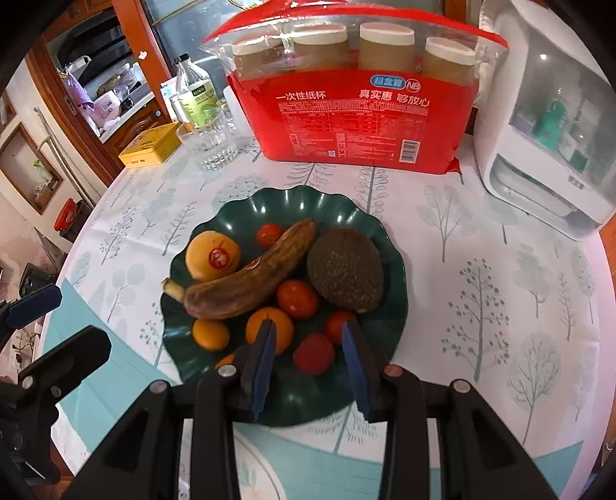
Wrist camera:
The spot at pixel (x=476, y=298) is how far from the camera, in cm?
19.4cm
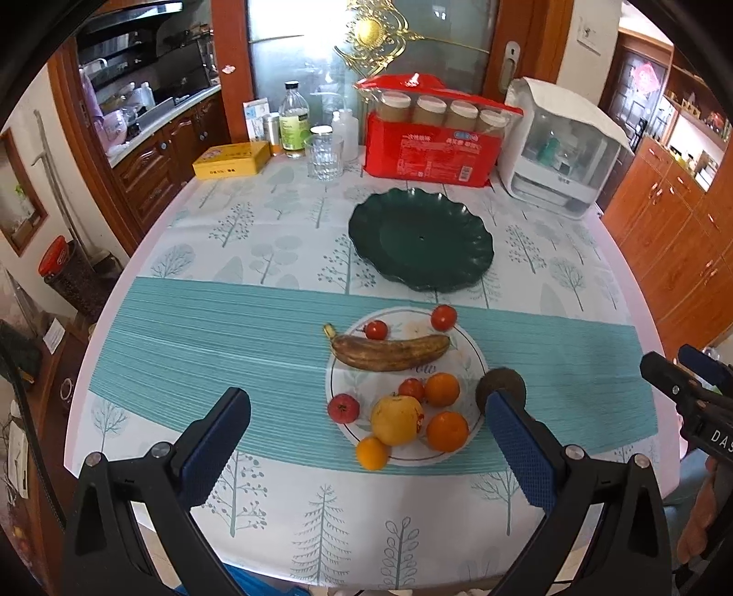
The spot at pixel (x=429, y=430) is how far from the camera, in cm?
27.1cm
